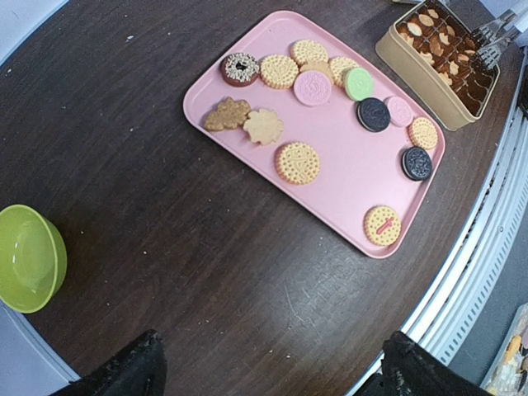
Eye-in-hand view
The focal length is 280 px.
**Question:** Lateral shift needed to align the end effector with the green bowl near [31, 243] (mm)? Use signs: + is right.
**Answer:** -287

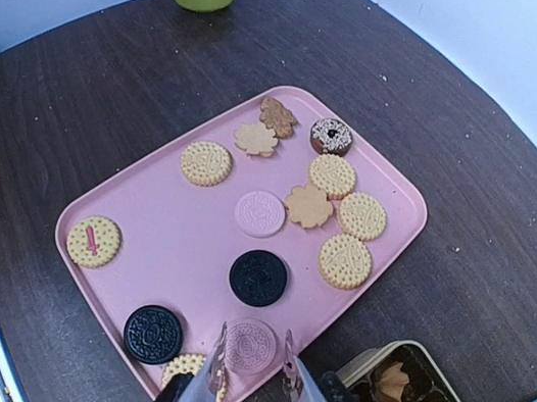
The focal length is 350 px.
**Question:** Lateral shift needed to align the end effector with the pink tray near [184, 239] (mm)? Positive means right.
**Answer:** -58

